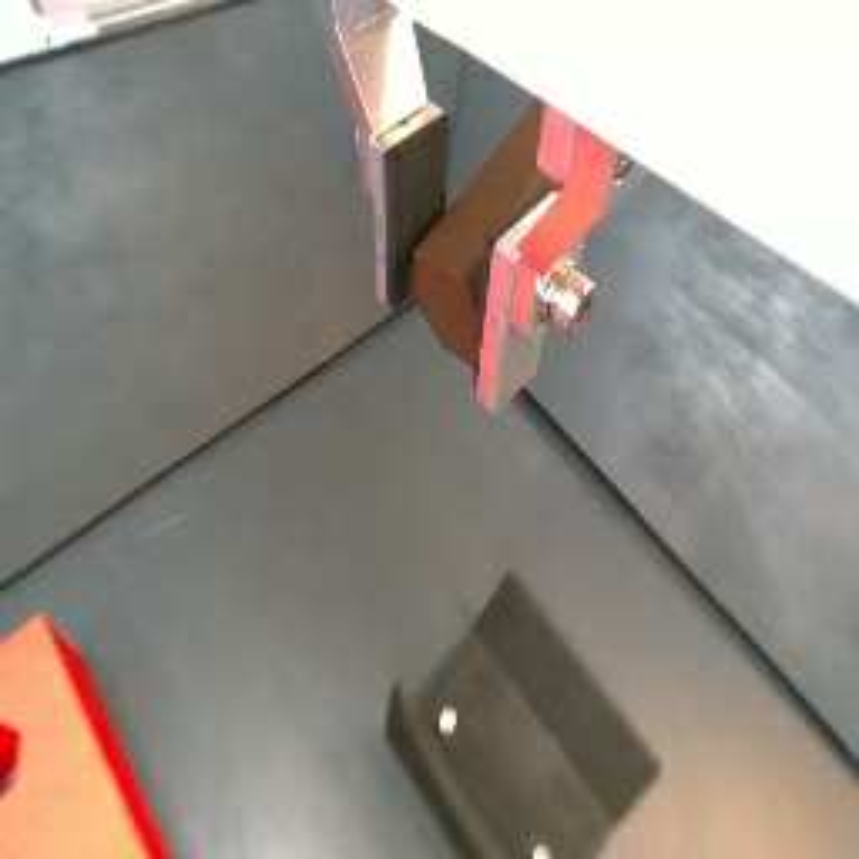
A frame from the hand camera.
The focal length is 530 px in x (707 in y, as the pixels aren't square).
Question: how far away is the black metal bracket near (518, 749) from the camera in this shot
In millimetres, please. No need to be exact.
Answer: About 319 millimetres.

